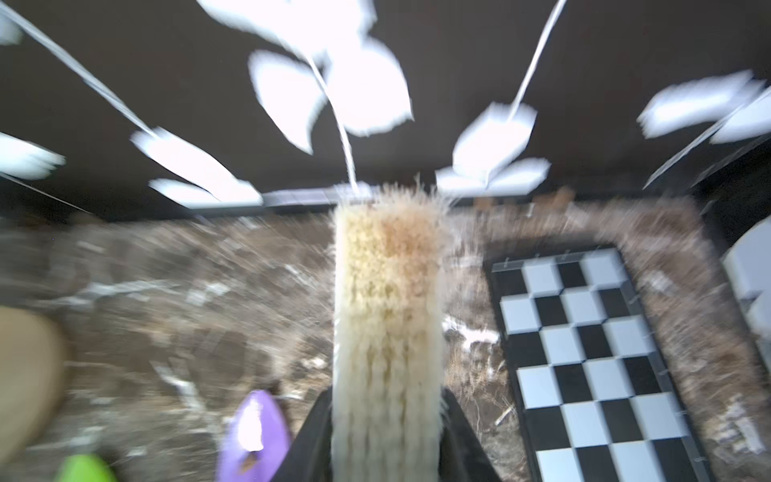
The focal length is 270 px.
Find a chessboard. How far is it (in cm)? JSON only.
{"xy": [603, 417], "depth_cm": 24.5}
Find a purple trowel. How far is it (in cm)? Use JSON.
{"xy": [255, 446], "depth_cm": 27.8}
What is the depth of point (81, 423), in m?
0.304
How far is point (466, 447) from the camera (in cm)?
6.6
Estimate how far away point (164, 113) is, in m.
0.264
